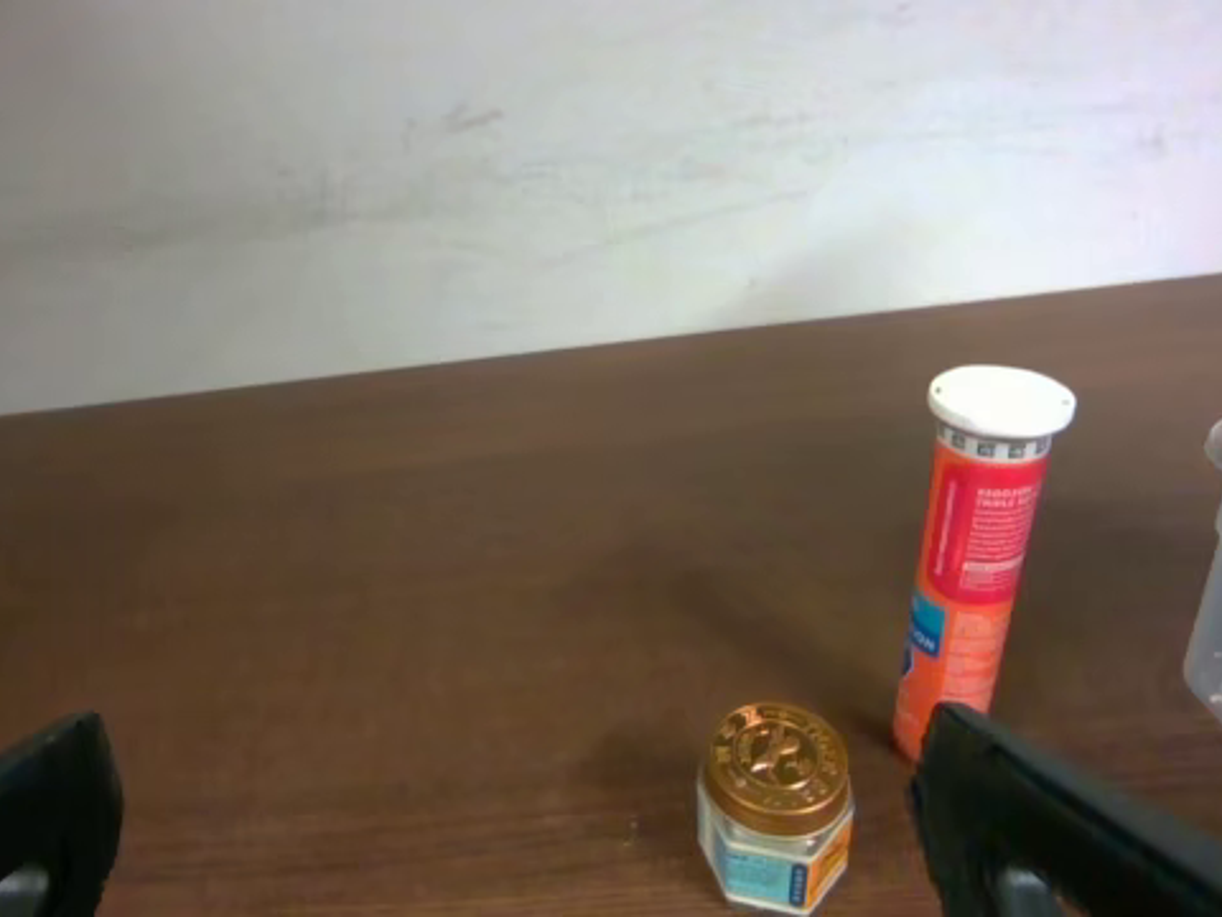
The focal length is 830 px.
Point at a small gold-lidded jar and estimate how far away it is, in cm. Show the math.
Pixel: (772, 775)
Endpoints: (698, 808), (851, 808)
Apparent size = 851 - 698 = 153 px
Physical size: about 4.1 cm
Distance from the camera = focal length * physical size / apparent size = 830 * 4.1 / 153 = 22.2 cm
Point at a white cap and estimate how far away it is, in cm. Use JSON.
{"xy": [999, 403], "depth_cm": 21.9}
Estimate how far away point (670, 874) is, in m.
0.257
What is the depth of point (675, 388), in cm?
55.1
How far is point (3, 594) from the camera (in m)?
0.444
